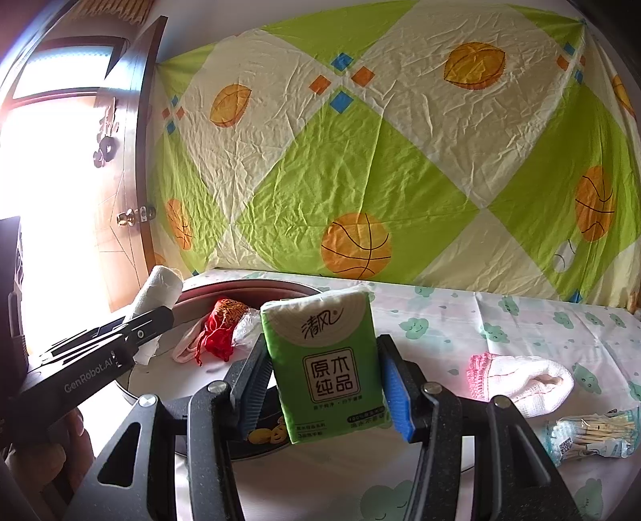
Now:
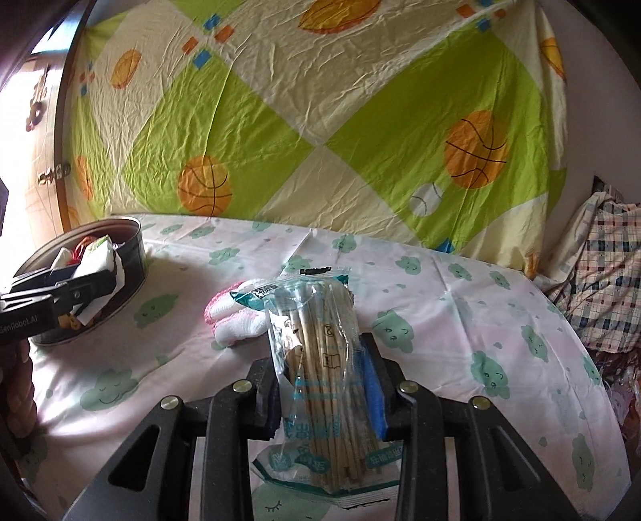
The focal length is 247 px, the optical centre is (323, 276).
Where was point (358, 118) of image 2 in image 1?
[514, 181]
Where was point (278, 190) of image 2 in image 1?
[441, 253]
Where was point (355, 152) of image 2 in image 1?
[512, 214]
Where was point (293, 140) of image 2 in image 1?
[460, 202]
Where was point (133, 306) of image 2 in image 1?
hidden
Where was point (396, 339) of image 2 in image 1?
[591, 386]
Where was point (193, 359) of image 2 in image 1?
hidden
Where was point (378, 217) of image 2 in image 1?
[528, 276]
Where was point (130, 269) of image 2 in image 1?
hidden
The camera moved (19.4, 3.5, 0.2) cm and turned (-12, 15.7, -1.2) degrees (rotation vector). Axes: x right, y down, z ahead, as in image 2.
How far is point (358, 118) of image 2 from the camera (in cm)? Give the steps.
In image 1: (514, 181)
Lens distortion: too large to triangulate
Depth ≈ 35.7 cm
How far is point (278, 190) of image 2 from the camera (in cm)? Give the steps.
In image 1: (441, 253)
Lens distortion: too large to triangulate
Depth ≈ 46.0 cm
